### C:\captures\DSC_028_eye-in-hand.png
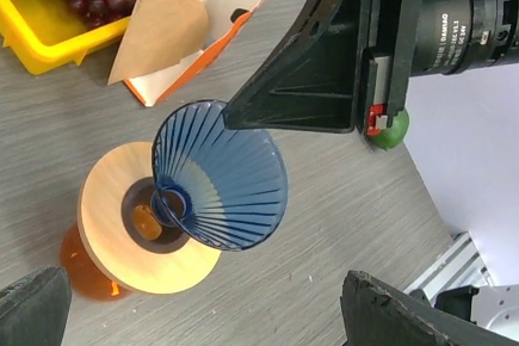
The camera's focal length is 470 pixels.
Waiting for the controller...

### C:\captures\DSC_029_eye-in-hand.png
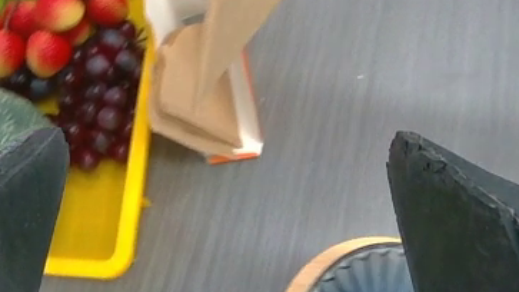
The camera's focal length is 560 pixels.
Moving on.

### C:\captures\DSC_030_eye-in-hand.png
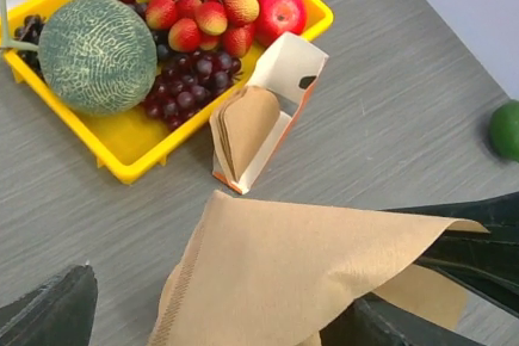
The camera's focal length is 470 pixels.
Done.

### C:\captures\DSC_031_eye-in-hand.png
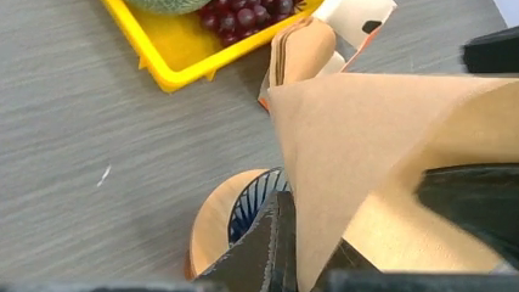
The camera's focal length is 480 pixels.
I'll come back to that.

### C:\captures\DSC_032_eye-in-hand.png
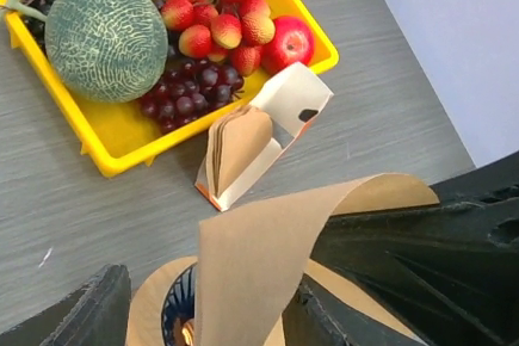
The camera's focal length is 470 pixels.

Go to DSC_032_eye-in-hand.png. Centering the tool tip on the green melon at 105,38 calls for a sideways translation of 9.2 centimeters to the left.
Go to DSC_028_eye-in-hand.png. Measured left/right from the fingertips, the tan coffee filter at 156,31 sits 5.5 centimeters to the left.
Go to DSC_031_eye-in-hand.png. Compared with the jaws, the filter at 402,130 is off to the right.
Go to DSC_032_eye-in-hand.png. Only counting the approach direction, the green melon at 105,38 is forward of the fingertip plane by 31.3 centimeters.
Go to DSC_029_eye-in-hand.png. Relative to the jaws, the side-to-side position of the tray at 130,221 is 7.5 centimeters to the left.
